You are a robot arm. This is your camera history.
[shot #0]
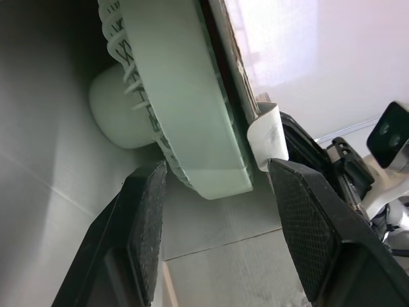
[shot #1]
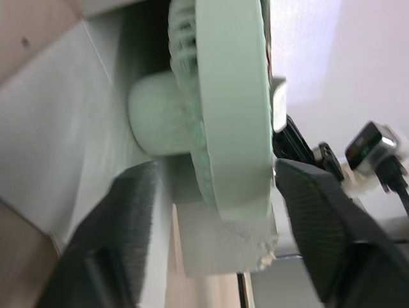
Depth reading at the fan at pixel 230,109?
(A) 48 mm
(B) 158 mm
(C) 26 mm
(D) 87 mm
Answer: D
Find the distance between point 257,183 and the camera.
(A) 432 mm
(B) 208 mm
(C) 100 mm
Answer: C
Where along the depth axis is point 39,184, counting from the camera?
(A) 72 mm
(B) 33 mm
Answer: A
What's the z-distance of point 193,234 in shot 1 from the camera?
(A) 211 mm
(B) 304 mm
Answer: A
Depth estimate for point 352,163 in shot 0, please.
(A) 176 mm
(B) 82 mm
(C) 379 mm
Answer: A
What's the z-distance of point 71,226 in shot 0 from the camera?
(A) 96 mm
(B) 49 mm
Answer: A
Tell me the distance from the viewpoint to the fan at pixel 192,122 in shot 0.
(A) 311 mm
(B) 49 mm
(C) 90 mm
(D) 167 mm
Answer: C
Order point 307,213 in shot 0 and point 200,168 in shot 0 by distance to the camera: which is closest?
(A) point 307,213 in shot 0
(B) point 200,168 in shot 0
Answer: A
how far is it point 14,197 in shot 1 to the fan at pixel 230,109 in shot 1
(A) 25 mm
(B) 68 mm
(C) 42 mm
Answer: B
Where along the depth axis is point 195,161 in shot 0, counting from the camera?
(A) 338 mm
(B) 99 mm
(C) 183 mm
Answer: B
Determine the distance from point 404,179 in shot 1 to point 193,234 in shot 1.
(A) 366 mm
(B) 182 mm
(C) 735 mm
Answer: B
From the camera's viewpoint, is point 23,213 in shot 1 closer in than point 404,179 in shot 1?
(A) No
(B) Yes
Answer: B
